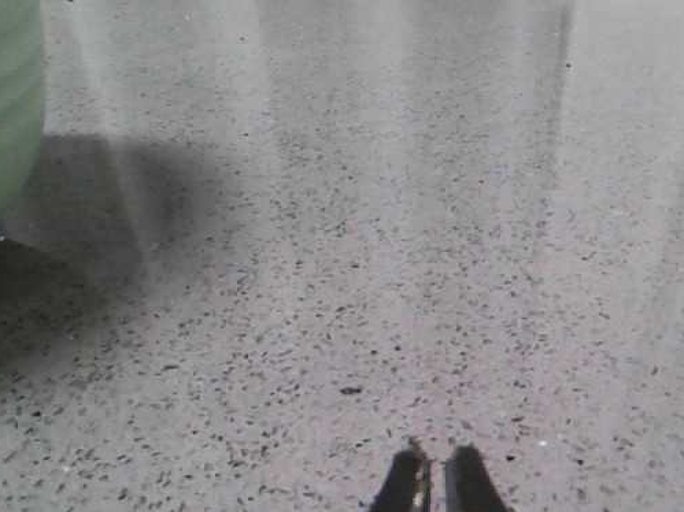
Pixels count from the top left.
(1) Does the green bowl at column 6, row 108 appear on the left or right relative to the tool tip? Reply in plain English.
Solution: With the gripper as reference, the green bowl at column 6, row 108 sits to the left.
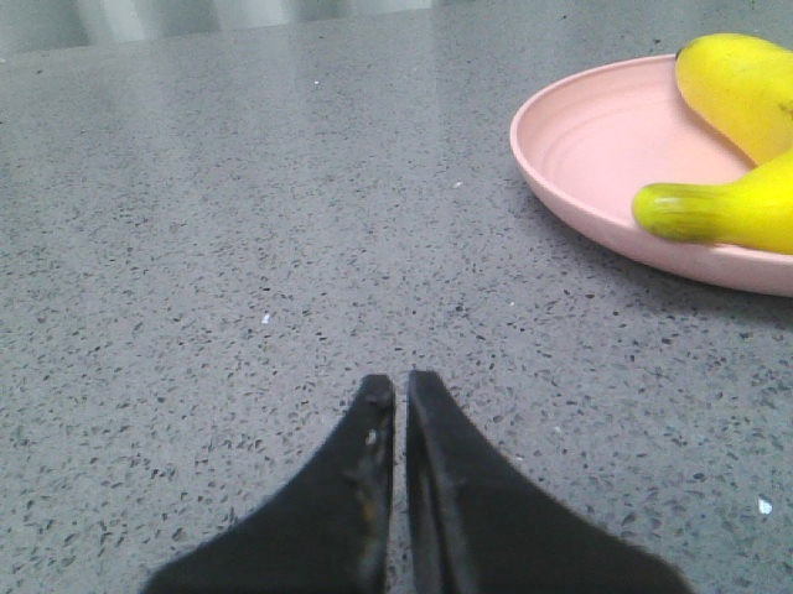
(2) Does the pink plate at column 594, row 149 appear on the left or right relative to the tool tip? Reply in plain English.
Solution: With the gripper as reference, the pink plate at column 594, row 149 sits to the right.
